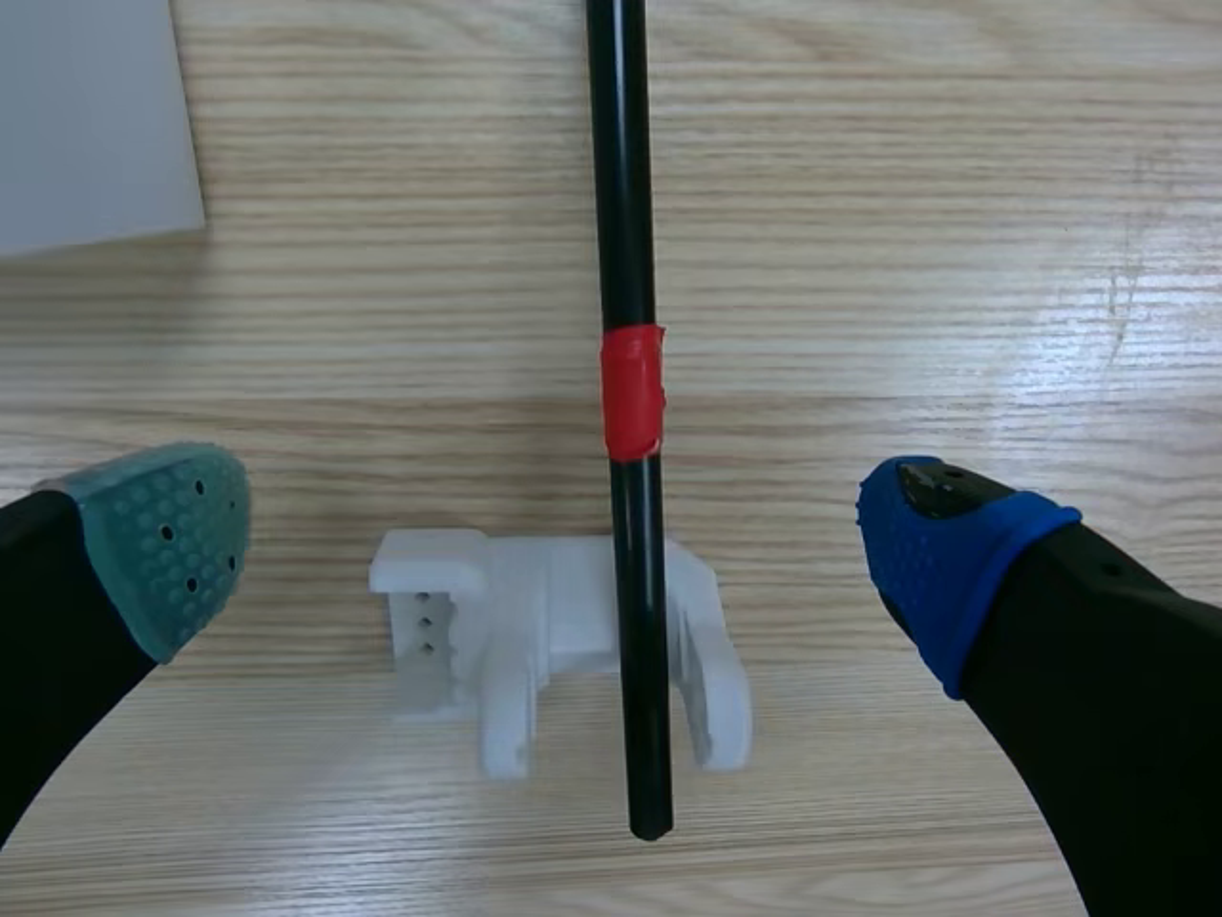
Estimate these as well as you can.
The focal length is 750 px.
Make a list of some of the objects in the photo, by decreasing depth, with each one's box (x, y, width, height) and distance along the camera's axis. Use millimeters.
white plastic bracket: [370, 529, 382, 250], 173 mm
black rod: [586, 0, 88, 841], 142 mm

